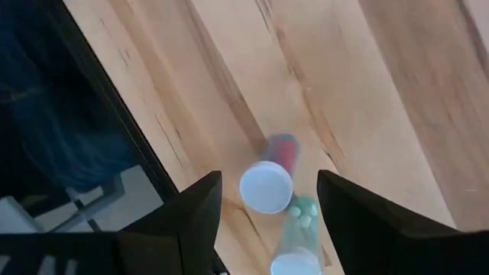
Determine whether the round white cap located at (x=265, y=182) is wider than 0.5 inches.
Yep.
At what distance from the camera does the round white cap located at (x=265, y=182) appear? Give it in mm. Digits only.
124
